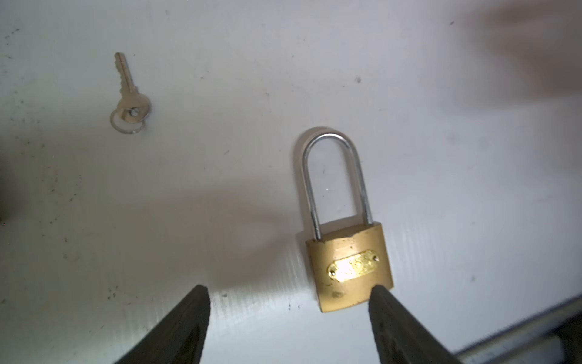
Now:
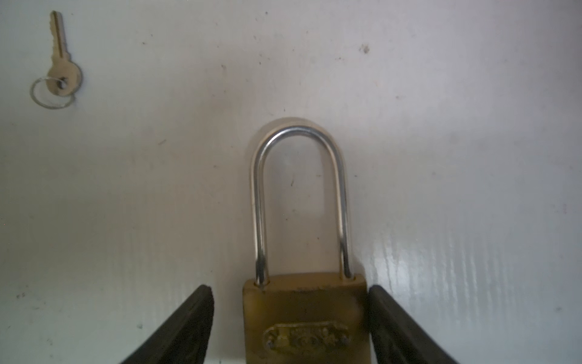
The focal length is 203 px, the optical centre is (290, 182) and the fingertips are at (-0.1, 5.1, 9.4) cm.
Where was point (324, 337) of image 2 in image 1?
[364, 262]
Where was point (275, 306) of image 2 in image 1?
[332, 249]
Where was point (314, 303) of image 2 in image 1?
[355, 242]
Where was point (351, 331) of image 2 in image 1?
[378, 254]
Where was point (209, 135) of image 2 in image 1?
[263, 144]
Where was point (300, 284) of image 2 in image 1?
[342, 234]
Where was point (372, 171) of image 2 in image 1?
[373, 157]
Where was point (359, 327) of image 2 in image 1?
[382, 251]
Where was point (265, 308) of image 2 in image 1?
[326, 252]
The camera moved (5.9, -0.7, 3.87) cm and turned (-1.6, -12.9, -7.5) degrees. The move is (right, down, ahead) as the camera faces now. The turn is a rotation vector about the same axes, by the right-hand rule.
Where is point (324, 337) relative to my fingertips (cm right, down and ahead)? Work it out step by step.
Match in image 1: (364, 262)
Lens distortion: small
Corrected for the turn = (364, 262) rotated by (1.6, 12.9, 7.5) degrees = (407, 277)
Shift in x = 407 - 324 = 83 px
Pixels from centre = 407 - 290 = 117 px
Depth = (focal length * move right - pixels from centre * move ahead) / shift = (203 * 5.9 - 117 * 3.87) / 83 = (1197.7 - 452.79) / 83 = 744.91 / 83 = 9.0 cm
Right of the camera: about 1.5 cm
Down from the camera: about 6.4 cm
Offset = (right, down, depth) - fingertips = (1.5, 6.4, 9.0) - (-0.1, 5.1, 9.4) = (1.6, 1.3, -0.4) cm
Is that point where the fingertips would close? maybe
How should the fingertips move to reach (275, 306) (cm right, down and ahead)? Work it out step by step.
Match in image 1: (332, 249)
Lens distortion: small
Corrected for the turn = (332, 249) rotated by (1.6, 12.9, 7.5) degrees = (372, 256)
Shift in x = 372 - 275 = 97 px
Pixels from centre = 372 - 290 = 82 px
Depth = (focal length * move right - pixels from centre * move ahead) / shift = (203 * 5.9 - 82 * 3.87) / 97 = (1197.7 - 317.34) / 97 = 880.36 / 97 = 9.1 cm
Right of the camera: about -0.7 cm
Down from the camera: about 5.2 cm
Offset = (right, down, depth) - fingertips = (-0.7, 5.2, 9.1) - (-0.1, 5.1, 9.4) = (-0.6, 0.1, -0.3) cm
Is that point where the fingertips would close? yes
